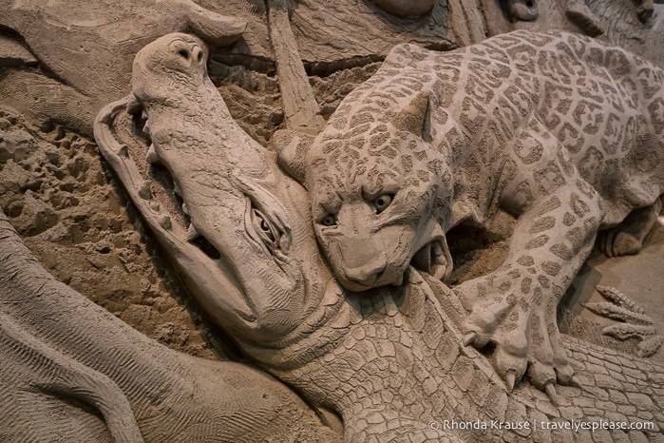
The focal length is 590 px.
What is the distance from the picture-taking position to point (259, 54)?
2.02m

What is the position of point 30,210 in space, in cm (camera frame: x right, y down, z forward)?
(-76, -3, 151)

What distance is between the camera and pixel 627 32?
116 inches

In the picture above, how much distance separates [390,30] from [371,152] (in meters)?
1.03

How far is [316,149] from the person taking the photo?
1.59 m

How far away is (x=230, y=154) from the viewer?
1.59 m

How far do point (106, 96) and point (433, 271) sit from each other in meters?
1.06

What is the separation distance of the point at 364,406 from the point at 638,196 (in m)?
1.39

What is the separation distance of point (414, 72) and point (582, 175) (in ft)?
2.29

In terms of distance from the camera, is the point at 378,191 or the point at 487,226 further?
the point at 487,226

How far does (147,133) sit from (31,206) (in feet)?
1.16

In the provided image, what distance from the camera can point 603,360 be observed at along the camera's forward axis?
167cm

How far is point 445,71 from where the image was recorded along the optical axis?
1.91 m

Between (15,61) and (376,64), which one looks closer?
(15,61)

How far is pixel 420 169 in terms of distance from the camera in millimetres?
1559

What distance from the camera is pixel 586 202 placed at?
1834 mm

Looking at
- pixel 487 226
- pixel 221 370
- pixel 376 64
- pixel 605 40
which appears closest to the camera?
pixel 221 370

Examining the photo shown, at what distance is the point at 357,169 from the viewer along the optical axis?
4.95 feet

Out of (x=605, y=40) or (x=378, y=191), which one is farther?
(x=605, y=40)

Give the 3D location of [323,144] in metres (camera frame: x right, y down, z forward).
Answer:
(-0.02, -0.20, 1.59)

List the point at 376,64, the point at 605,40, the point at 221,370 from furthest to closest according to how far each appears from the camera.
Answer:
the point at 605,40 → the point at 376,64 → the point at 221,370

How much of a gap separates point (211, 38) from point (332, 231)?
81cm

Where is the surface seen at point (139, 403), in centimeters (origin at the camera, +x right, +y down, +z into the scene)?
(-43, 41, 134)
